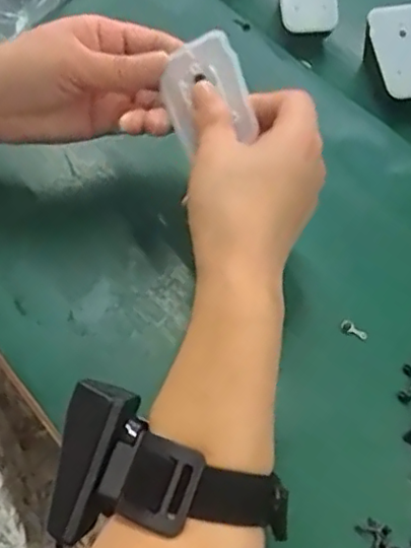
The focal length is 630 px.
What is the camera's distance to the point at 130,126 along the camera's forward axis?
34.3cm

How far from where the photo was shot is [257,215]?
0.278 metres

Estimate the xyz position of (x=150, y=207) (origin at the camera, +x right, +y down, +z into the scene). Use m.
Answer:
(-0.035, -0.042, 0.410)

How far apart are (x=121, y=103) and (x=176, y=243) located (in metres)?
0.088

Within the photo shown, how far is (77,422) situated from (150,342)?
8.2 cm

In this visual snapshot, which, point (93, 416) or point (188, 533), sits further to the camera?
point (93, 416)

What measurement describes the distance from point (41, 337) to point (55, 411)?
0.150 ft

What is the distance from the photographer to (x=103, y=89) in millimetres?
357

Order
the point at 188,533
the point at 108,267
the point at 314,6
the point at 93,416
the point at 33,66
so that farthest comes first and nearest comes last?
the point at 314,6, the point at 108,267, the point at 33,66, the point at 93,416, the point at 188,533

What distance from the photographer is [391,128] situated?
444 millimetres

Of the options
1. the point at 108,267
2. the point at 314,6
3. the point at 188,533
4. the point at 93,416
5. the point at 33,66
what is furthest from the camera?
the point at 314,6

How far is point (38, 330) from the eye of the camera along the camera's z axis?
1.186 feet

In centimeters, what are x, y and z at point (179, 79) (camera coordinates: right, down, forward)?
(-1.4, -10.5, 34.8)

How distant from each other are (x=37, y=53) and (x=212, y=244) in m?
0.150

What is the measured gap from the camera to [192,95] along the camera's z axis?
0.341 metres

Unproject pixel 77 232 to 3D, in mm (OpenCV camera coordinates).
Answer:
(-79, -25, 394)

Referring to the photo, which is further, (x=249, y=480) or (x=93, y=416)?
(x=93, y=416)

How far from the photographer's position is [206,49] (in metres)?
0.348

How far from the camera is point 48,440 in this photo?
1.542ft

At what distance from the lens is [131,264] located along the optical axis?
385 millimetres

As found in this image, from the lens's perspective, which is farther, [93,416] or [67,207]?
[67,207]

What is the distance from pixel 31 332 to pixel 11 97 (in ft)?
0.425

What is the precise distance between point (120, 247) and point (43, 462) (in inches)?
7.22
